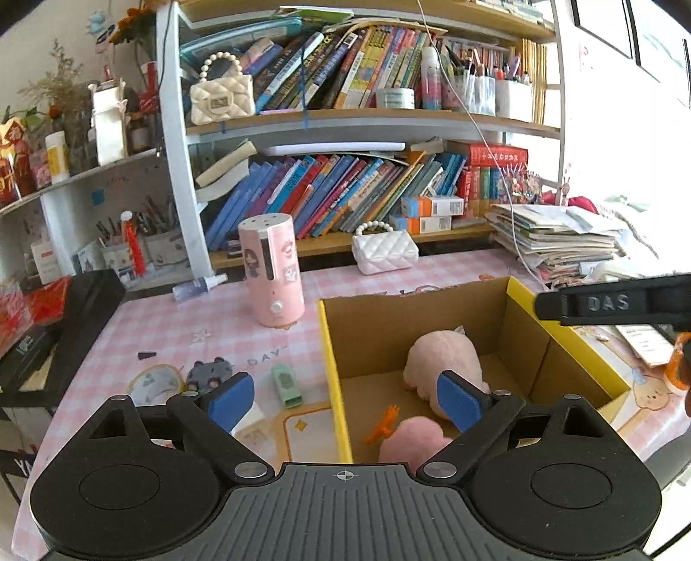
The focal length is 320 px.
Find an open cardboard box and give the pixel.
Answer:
(525, 345)

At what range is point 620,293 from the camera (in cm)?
10.1

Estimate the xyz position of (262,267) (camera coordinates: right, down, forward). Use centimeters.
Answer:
(-12.1, -4.4, 45.0)

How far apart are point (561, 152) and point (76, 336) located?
120.3cm

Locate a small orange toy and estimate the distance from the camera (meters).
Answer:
[382,427], 0.285 meters

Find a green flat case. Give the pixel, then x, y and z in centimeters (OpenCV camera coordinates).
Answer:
[286,384], at (-7.1, 10.2, 36.6)

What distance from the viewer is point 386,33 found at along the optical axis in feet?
1.78

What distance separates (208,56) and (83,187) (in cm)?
56.6

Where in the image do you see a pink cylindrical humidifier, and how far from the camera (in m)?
(272, 270), 0.453 m

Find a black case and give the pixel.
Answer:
[52, 337]

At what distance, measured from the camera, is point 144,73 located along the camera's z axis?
486mm

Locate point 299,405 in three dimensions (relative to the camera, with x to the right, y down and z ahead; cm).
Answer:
(-5.6, 12.6, 36.2)

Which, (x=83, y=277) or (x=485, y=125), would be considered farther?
(x=485, y=125)

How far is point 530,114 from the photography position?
0.61 m

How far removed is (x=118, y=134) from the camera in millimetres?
421

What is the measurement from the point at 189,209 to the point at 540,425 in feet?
2.12

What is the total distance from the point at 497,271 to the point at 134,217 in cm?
90.8

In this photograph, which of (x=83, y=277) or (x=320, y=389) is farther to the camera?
(x=83, y=277)

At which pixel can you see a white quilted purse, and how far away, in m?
[385, 250], 0.633 m

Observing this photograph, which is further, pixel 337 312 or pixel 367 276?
pixel 367 276

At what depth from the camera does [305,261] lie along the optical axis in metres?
0.71

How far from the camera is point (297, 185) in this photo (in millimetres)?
678

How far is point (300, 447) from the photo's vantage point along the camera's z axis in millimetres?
310
